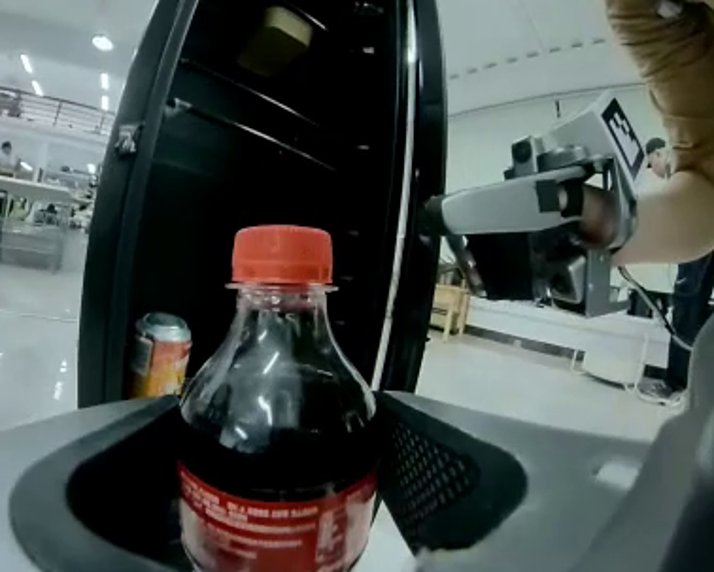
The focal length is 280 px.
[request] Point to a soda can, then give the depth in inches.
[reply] x=161, y=352, 9.0 inches
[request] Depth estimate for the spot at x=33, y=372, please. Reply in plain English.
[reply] Measured from the camera, the spot at x=33, y=372 is 19.7 inches away.
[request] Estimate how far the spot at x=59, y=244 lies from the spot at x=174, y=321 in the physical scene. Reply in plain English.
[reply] The Euclidean distance from the spot at x=174, y=321 to the spot at x=59, y=244 measures 119.5 inches.
